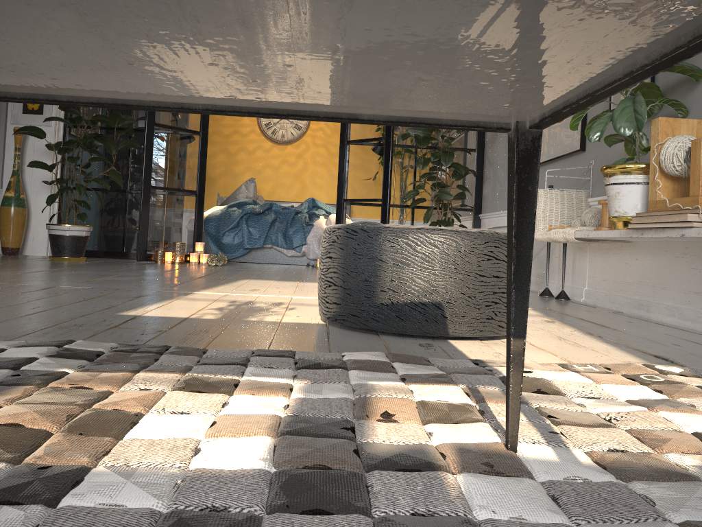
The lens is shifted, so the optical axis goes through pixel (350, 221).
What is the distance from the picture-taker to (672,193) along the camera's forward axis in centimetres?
234

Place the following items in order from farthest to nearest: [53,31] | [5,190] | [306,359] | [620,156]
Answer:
[5,190], [620,156], [306,359], [53,31]

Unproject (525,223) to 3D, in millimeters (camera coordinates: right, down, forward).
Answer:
(229, 2, 797)

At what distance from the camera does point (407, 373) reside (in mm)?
1256

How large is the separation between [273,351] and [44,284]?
1989mm

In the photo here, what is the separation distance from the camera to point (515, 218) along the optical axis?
31.3 inches

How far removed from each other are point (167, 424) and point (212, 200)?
25.3 feet

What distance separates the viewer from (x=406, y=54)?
1.77ft

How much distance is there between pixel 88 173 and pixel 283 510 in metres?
5.32

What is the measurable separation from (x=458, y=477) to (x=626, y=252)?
8.77ft

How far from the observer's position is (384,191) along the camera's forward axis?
5407 millimetres

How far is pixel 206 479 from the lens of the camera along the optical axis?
665mm

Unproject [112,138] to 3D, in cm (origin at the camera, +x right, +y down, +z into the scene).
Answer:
(-206, -71, 522)

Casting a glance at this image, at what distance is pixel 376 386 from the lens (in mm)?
1108

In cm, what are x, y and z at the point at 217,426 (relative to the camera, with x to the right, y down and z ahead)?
(-19, 28, 85)

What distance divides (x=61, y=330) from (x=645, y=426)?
1.44 metres

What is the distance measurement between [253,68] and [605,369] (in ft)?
3.81

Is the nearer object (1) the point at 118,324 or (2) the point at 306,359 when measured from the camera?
(2) the point at 306,359

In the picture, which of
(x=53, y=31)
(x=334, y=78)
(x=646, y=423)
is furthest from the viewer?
(x=646, y=423)

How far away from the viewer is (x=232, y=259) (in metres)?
6.23

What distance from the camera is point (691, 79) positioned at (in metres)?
2.59

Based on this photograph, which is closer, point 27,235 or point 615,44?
point 615,44

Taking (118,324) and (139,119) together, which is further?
(139,119)
